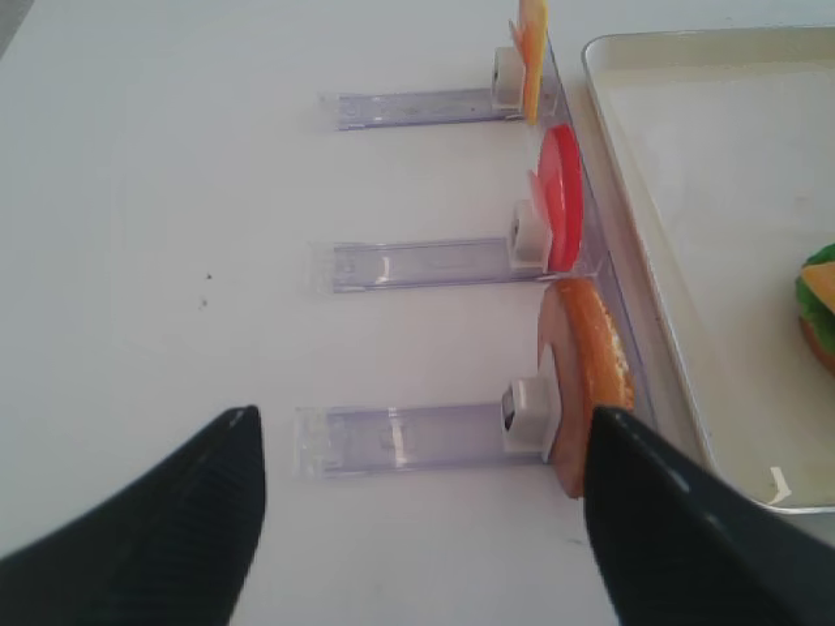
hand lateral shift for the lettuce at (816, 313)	18.8 centimetres right
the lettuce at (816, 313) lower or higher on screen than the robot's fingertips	higher
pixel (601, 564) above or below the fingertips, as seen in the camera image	below
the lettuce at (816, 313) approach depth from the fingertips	17.4 centimetres
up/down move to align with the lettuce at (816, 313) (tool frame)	5.4 centimetres down
